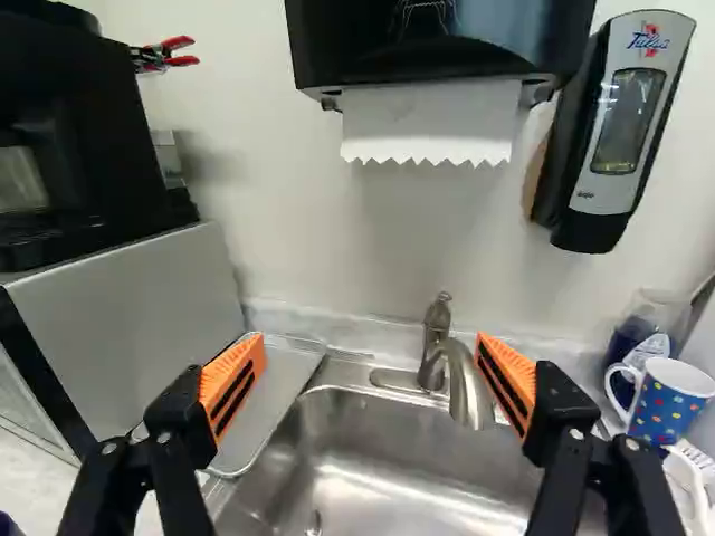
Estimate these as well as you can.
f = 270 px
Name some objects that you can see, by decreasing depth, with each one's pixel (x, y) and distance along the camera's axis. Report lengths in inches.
stainless steel sink: [351, 456], 23.7 in
blue soap bottle: [650, 312], 17.6 in
red clamp: [159, 57], 16.8 in
black paper towel dispenser: [610, 120], 13.0 in
metal faucet: [470, 405], 11.8 in
white paper towel: [457, 123], 11.6 in
black paper towel dispenser: [335, 45], 10.5 in

